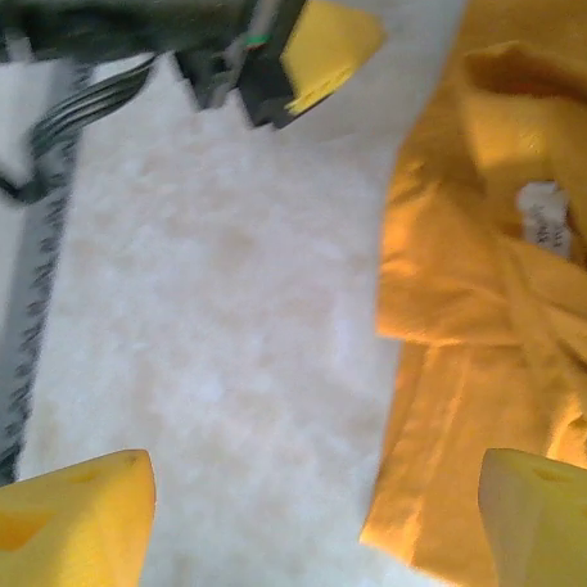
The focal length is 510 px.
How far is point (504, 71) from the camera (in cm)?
20.9
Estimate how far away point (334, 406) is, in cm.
26.7
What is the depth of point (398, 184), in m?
0.241
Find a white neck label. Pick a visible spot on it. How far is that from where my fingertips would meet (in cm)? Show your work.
Where the fingertips would meet: at (317, 475), depth ≈ 9.3 cm
White neck label: at (546, 219), depth ≈ 20.0 cm
Ahead = object depth − fingertip depth = 20.0 − 9.3 = 10.7 cm
Right of the fingertips ≈ 9.2 cm
Down from the fingertips ≈ -6.1 cm
Distance = √(ahead² + right² + down²) = √(10.7² + 9.2² + (-6.1)²) = 15.4 cm
